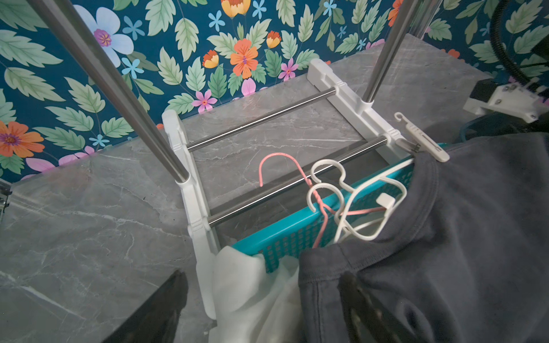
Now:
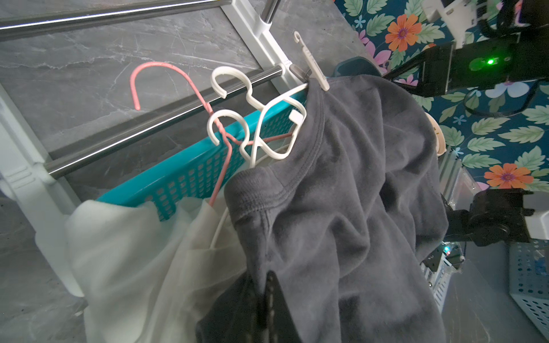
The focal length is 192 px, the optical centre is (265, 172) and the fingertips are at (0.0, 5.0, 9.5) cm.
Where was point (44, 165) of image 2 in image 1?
[207, 218]
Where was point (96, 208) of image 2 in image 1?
[230, 252]
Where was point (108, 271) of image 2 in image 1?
[230, 301]
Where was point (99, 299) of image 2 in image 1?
[223, 320]
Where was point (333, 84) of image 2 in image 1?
[459, 151]
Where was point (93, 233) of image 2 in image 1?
[226, 270]
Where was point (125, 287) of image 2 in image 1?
[239, 318]
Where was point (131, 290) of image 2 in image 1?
[242, 322]
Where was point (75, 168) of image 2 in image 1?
[221, 222]
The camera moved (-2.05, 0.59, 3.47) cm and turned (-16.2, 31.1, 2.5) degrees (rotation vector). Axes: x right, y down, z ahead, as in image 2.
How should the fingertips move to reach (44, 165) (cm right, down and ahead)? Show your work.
In image 1: (207, 218)
Lens distortion: small, but non-square pixels can throw off triangulation
Depth by eye ~ 18.3 cm
Right of the camera = (x - centre x) * depth / focal length = (44 - 265) * 18.3 / 192 = -21.1 cm
Down from the camera = (y - centre y) * depth / focal length = (165 - 172) * 18.3 / 192 = -0.7 cm
Offset = (right, down, depth) - fingertips = (-21.1, -0.7, 18.3) - (0.0, 5.0, 9.5) = (-21.1, -5.7, 8.8) cm
Between the fingers? no
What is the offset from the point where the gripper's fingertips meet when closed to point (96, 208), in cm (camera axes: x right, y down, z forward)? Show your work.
In image 1: (230, 252)
Lens distortion: small, but non-square pixels can throw off triangulation
Depth by eye ~ 12.9 cm
Right of the camera = (x - centre x) * depth / focal length = (96 - 265) * 12.9 / 192 = -11.4 cm
Down from the camera = (y - centre y) * depth / focal length = (208 - 172) * 12.9 / 192 = 2.4 cm
Offset = (right, down, depth) - fingertips = (-11.4, 2.4, 12.9) - (0.0, 5.0, 9.5) = (-11.4, -2.6, 3.4) cm
Between the fingers? no
